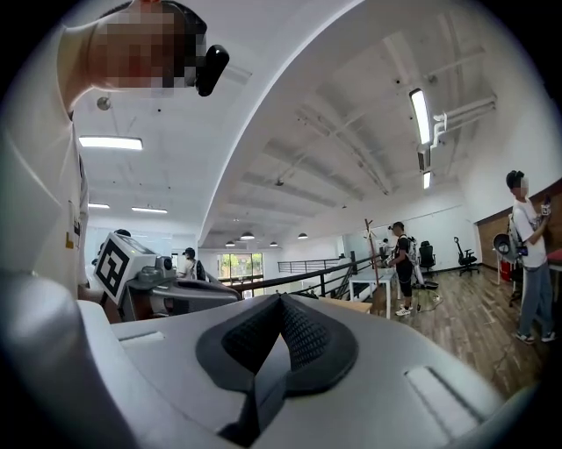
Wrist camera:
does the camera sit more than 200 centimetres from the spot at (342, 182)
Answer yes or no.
yes

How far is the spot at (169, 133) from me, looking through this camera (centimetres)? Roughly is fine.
roughly 196 centimetres

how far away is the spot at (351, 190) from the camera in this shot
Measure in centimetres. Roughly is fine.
roughly 493 centimetres

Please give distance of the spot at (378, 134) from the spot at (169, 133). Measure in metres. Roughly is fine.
roughly 4.46 metres

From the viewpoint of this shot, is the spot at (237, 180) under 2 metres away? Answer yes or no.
yes

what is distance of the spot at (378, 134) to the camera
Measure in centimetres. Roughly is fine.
roughly 217 centimetres

